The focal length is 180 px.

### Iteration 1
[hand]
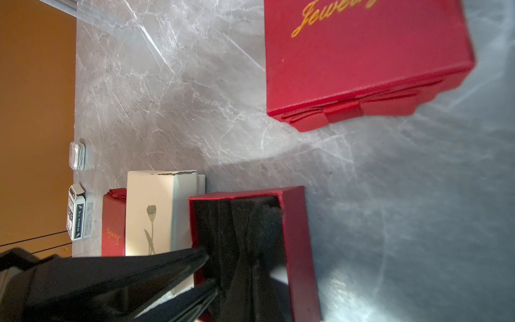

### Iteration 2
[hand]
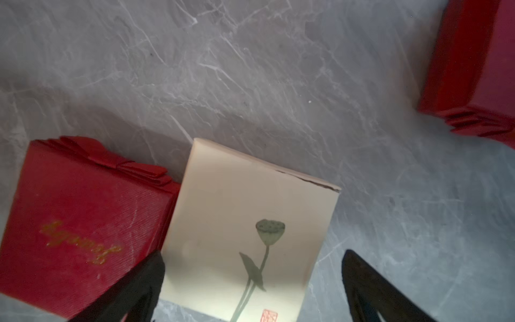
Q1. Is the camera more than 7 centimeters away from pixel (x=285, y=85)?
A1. yes

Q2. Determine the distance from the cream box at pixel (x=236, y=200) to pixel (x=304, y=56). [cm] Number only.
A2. 10.9

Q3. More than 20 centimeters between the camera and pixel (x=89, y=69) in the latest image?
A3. no

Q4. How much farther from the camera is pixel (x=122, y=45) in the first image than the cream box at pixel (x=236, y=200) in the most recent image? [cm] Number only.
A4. 20.3

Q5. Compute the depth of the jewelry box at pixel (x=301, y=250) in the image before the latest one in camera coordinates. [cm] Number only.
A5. 10.1

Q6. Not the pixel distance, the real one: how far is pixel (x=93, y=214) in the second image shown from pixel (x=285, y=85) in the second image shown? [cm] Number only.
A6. 14.3

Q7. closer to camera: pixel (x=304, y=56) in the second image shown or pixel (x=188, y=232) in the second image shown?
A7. pixel (x=188, y=232) in the second image shown

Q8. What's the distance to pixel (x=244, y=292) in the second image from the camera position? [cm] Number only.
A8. 10.4

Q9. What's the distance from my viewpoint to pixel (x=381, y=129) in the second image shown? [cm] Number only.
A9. 13.8

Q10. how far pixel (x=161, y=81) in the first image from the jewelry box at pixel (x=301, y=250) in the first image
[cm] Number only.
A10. 23.3

